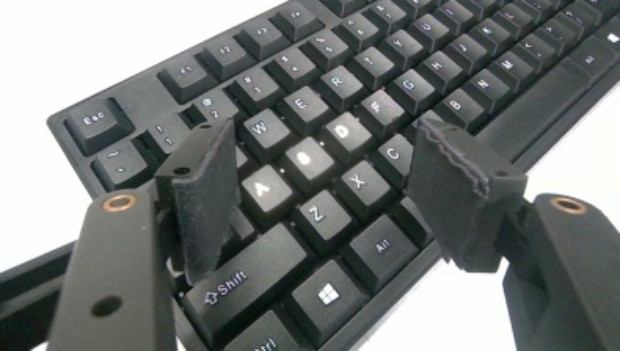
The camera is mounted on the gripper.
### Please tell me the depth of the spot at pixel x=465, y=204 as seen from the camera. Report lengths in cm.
7.8

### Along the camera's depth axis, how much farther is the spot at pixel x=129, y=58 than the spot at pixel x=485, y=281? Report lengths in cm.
3.1

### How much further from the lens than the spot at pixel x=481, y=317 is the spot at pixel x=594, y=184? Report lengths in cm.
3.1

